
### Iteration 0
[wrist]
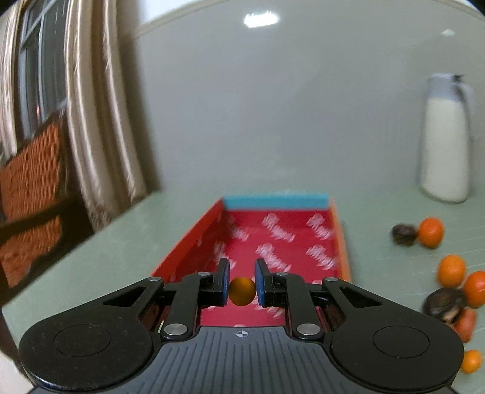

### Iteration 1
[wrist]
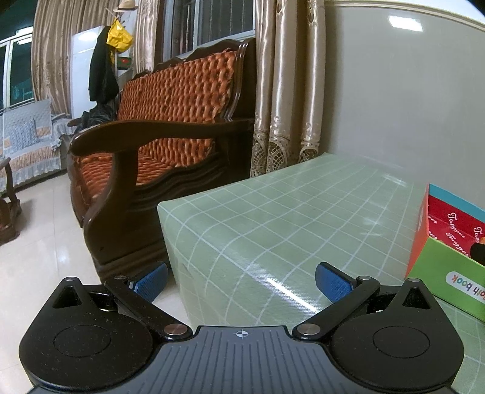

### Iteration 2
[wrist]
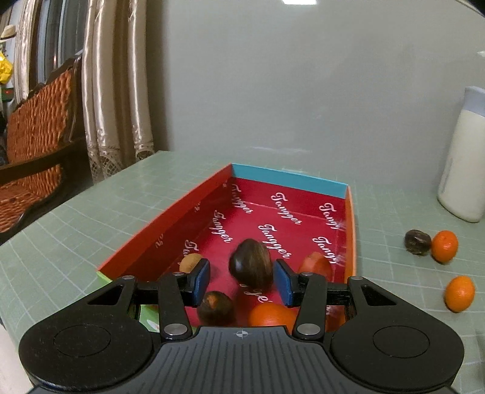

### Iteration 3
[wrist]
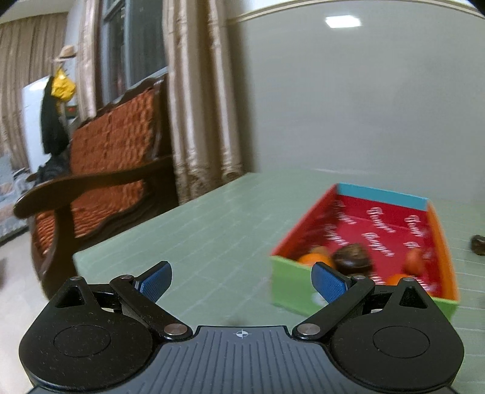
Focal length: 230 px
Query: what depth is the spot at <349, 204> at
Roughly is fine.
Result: Around 35 cm.
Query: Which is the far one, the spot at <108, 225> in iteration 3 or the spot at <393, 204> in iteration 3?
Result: The spot at <108, 225> in iteration 3 is the more distant one.
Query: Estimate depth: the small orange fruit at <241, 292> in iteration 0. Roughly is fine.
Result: I'd say 13 cm.
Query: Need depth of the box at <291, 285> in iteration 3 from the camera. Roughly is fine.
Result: Depth: 18 cm.
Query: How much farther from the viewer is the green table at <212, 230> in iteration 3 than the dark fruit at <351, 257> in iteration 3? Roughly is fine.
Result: The green table at <212, 230> in iteration 3 is 14 cm farther back.
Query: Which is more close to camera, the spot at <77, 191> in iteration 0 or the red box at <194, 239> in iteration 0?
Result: The red box at <194, 239> in iteration 0 is closest.
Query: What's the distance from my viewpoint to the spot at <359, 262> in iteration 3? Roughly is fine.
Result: The camera is 21 cm from the spot at <359, 262> in iteration 3.
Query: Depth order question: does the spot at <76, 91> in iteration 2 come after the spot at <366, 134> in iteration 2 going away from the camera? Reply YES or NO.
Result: YES.
